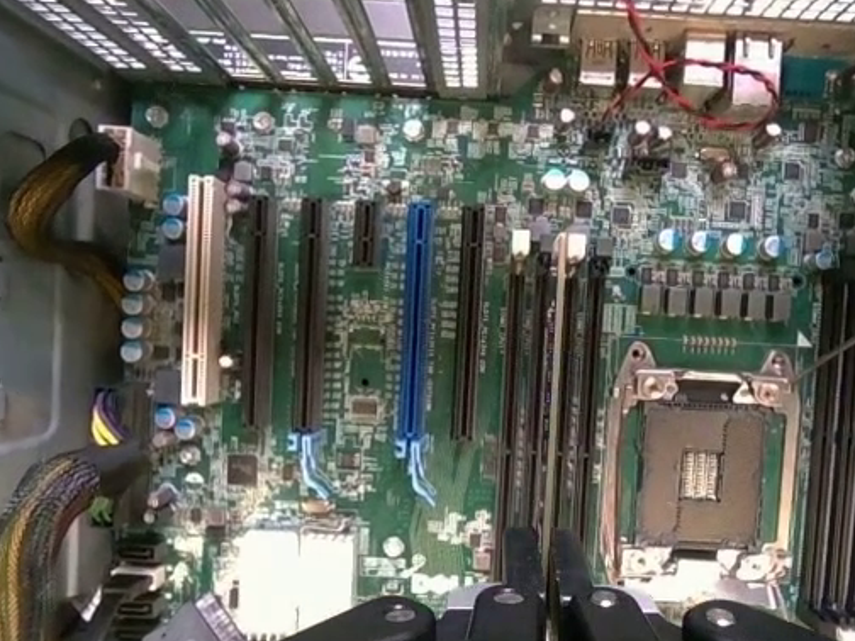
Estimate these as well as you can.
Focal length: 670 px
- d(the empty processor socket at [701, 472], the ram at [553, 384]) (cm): 7
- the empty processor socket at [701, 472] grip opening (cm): 5
